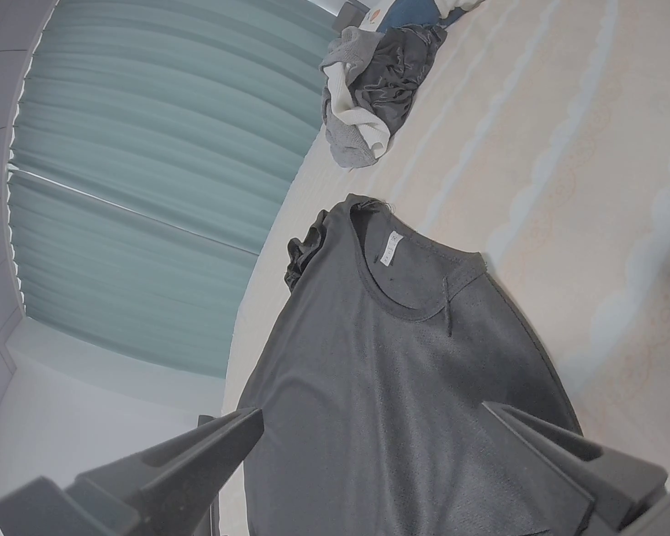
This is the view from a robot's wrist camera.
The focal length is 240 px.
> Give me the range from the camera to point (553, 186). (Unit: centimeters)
9.8 centimeters
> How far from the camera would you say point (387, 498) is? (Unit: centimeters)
11.4 centimeters
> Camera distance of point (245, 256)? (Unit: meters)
1.765 meters
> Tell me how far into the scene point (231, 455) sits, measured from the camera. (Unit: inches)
2.5 inches
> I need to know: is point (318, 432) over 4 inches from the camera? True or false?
True
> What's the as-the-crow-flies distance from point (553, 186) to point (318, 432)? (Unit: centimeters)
29.7 centimeters
